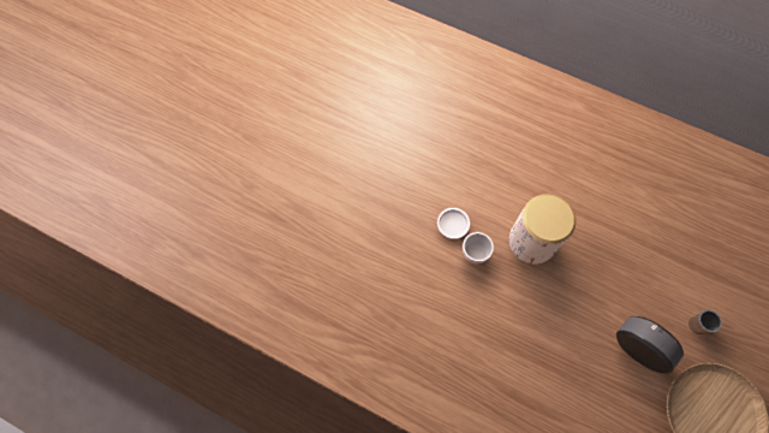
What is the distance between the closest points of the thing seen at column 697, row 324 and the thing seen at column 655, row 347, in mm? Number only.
57

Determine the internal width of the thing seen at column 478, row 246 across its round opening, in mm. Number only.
41

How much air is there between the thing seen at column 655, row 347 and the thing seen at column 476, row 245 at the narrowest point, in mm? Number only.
205

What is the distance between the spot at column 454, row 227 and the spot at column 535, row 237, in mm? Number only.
151

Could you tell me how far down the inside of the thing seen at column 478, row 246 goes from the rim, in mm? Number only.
30

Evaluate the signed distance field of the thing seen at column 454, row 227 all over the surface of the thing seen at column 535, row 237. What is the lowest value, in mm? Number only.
64

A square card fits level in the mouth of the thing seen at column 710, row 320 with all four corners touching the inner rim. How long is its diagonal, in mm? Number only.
28

